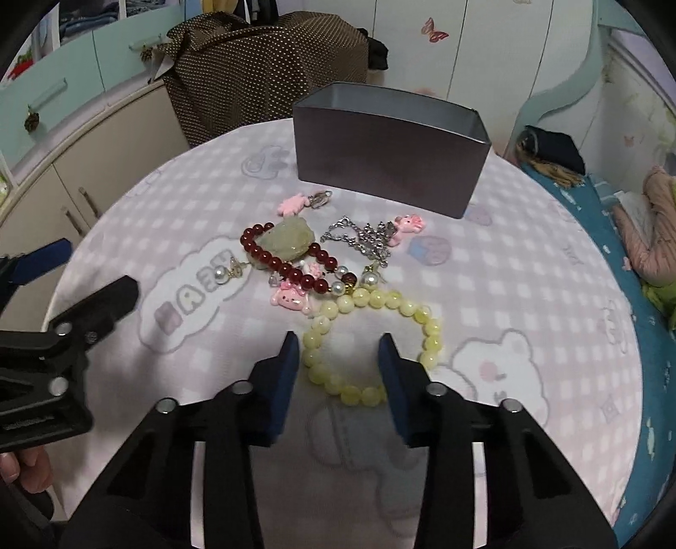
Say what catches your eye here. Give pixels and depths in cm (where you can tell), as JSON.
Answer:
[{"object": "dark red bead bracelet", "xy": [286, 267]}, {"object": "pale green stone", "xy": [287, 241], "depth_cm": 15.3}, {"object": "silver chain", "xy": [359, 237]}, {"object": "round tabletop", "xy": [528, 304], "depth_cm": 14.3}, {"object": "grey metal box", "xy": [389, 156], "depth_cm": 16.9}, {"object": "yellow bead bracelet", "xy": [432, 343]}]

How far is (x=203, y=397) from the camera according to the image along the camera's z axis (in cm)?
11.0

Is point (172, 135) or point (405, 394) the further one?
point (172, 135)

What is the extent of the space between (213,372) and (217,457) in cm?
8.0

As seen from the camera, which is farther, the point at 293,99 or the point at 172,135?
the point at 172,135

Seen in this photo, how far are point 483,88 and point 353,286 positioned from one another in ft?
4.353

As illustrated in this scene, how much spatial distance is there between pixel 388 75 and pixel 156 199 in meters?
1.256

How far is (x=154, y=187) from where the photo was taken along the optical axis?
8.61 inches

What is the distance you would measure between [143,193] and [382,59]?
1.108 metres

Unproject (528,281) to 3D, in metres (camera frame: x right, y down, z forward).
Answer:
(0.140, 0.005, 0.154)

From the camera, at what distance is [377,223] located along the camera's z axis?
183 mm

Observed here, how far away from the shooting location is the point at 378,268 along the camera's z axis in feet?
0.520

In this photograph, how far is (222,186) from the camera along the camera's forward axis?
0.210m

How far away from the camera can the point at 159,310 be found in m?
0.137

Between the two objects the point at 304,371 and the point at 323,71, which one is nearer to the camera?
the point at 304,371

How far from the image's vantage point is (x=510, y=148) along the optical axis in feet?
3.285

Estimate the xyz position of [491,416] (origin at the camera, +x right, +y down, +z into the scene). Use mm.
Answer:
(50, 46, 65)

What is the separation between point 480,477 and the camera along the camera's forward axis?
0.278 feet
